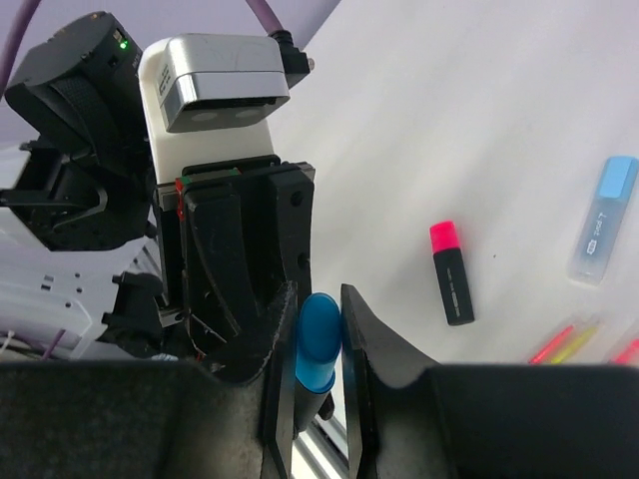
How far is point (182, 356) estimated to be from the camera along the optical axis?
50.5 cm

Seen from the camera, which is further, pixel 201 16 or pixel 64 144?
pixel 201 16

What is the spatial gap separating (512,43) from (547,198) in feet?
0.738

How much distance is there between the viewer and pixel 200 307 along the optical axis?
0.193m

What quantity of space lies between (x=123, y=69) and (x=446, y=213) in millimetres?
329

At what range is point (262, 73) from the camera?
0.460 feet

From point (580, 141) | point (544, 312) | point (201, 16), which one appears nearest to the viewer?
point (544, 312)

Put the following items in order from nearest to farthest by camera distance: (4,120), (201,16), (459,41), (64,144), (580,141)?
(64,144)
(580,141)
(459,41)
(4,120)
(201,16)

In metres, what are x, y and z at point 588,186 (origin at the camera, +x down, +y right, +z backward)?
(-0.052, 0.239, -0.349)

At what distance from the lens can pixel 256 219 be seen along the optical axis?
0.189 m

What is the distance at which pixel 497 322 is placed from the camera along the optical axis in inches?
13.52

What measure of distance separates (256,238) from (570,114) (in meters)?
0.364

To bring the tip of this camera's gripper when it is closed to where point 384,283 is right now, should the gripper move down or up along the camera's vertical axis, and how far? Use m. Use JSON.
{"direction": "down", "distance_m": 0.024}

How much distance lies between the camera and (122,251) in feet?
2.436

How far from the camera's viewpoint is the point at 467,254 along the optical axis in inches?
15.21

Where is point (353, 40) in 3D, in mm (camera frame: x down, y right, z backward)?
(-347, 52, -662)

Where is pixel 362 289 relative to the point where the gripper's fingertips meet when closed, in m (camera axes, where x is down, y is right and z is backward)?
(0.032, 0.046, -0.289)

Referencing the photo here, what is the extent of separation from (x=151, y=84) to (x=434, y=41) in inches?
20.04

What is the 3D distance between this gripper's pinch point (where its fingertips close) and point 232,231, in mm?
49

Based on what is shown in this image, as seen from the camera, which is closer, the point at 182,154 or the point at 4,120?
the point at 182,154

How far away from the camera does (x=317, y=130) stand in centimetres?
61.1

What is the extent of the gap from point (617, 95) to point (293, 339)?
0.432m

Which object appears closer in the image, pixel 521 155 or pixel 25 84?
pixel 25 84

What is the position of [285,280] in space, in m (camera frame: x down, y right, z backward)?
(0.018, -0.019, -0.193)

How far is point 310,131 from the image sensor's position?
2.036ft

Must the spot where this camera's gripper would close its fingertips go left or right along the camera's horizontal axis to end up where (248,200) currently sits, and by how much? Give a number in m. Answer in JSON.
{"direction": "left", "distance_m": 0.033}

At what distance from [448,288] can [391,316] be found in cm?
6.8
